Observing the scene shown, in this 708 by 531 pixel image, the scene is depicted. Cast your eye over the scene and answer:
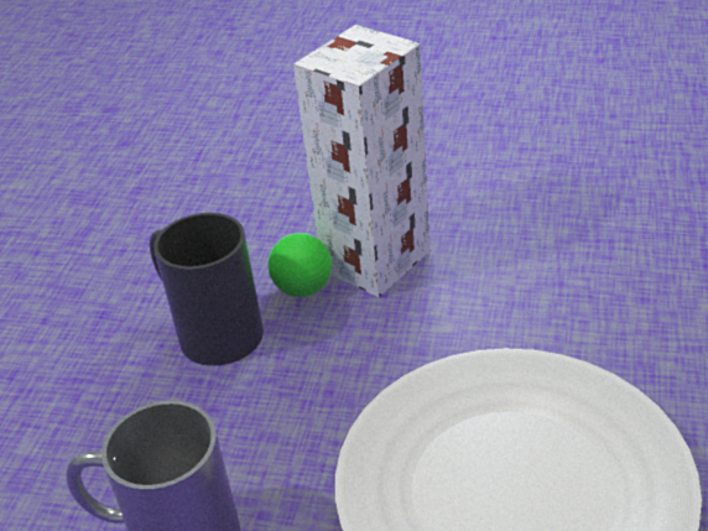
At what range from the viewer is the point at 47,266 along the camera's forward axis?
97.9 centimetres

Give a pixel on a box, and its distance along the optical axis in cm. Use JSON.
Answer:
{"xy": [366, 155], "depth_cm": 80.8}

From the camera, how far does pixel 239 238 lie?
836 mm

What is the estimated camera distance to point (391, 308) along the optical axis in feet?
2.92

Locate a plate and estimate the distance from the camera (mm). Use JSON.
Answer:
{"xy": [515, 462], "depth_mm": 743}

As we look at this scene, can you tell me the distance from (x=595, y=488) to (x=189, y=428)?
0.29 meters

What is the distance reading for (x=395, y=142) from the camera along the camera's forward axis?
2.737ft

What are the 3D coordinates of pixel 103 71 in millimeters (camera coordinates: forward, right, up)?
(1280, -315, 244)

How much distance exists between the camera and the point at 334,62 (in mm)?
798

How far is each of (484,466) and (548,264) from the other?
242mm

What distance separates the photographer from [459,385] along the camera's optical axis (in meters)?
0.80

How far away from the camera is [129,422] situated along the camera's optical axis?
0.68m

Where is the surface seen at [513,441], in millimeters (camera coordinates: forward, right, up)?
(758, 118, -131)

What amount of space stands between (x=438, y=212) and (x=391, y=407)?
27.2 centimetres

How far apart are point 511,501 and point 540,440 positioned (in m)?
0.06

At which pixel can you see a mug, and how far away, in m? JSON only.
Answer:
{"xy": [159, 458], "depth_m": 0.712}

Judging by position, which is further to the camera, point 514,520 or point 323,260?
point 323,260

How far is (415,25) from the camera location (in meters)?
1.30

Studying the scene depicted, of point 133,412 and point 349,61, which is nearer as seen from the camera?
point 133,412
